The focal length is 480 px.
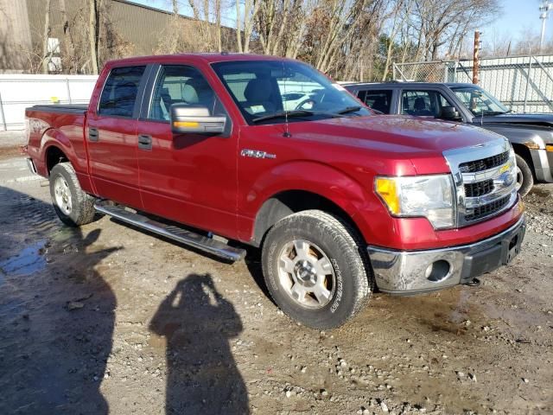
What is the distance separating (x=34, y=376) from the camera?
9.96 ft

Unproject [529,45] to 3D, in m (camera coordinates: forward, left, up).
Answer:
(51.12, -27.04, 17.33)

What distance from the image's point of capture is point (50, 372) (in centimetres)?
308

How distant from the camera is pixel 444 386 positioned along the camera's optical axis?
292 centimetres

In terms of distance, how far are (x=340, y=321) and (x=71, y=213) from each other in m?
4.08

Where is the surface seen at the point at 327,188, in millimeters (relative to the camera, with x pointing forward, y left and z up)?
(3191, -343, 130)

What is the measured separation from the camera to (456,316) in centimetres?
377

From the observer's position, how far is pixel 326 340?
3441 mm

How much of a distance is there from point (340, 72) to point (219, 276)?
30530 millimetres

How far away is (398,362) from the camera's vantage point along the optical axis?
3.18 m

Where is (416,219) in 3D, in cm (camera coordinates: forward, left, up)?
(296, -87, -7)

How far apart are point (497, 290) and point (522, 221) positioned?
796mm

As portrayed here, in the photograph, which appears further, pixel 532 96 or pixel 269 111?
pixel 532 96

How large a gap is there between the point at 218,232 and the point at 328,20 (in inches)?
972

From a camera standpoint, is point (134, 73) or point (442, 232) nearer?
point (442, 232)

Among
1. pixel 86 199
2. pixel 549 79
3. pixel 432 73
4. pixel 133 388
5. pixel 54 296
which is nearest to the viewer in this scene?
pixel 133 388

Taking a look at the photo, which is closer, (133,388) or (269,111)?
(133,388)

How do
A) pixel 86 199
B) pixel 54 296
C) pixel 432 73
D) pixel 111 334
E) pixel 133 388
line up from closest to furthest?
pixel 133 388, pixel 111 334, pixel 54 296, pixel 86 199, pixel 432 73

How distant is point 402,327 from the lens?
11.9 ft

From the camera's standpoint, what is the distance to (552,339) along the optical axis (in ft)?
11.1

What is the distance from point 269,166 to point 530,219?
14.3 ft

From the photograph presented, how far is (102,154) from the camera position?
5152mm

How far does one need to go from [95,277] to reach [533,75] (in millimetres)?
16308
